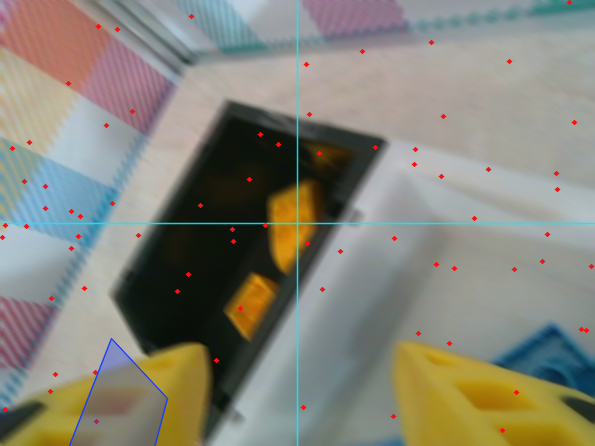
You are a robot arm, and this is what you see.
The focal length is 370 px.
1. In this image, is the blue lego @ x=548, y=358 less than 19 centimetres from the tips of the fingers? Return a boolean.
true
